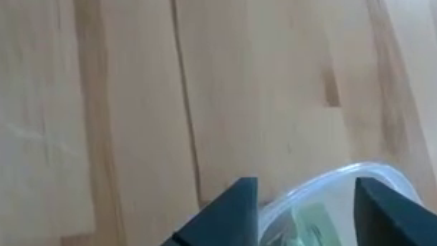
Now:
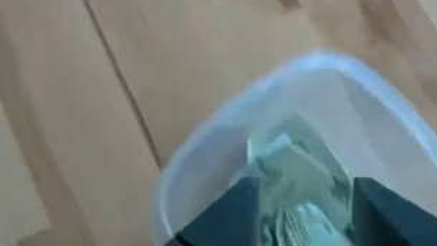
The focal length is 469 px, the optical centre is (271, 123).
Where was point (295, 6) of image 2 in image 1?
[336, 105]
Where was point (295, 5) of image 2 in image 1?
[336, 104]
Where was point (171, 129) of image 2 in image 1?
[216, 178]
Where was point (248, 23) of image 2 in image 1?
[298, 106]
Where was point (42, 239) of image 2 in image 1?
[83, 241]
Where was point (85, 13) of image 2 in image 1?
[174, 52]
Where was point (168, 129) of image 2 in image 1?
[214, 175]
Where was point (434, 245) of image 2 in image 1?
on the gripper
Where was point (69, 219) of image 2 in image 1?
[112, 230]
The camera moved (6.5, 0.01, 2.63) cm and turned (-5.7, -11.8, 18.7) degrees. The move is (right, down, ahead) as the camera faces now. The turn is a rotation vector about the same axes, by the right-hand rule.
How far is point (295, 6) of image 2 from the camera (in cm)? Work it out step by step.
In image 1: (336, 105)
Lens distortion: small
Without the rotation = (336, 105) rotated by (5.7, 11.8, -18.7) degrees = (421, 19)
Parallax in x = 421 - 295 = 126 px
Pixels from centre = 421 - 271 = 150 px
Depth = (focal length * move right - pixels from centre * move ahead) / parallax = (469 * 6.5 - 150 * 2.63) / 126 = (3048.5 - 394.5) / 126 = 2654 / 126 = 21.1 cm
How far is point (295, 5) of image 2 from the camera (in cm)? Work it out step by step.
In image 1: (336, 104)
Lens distortion: small
Without the rotation = (336, 104) rotated by (5.7, 11.8, -18.7) degrees = (420, 18)
Parallax in x = 420 - 295 = 125 px
Pixels from centre = 420 - 271 = 149 px
Depth = (focal length * move right - pixels from centre * move ahead) / parallax = (469 * 6.5 - 149 * 2.63) / 125 = (3048.5 - 391.87) / 125 = 2656.63 / 125 = 21.3 cm
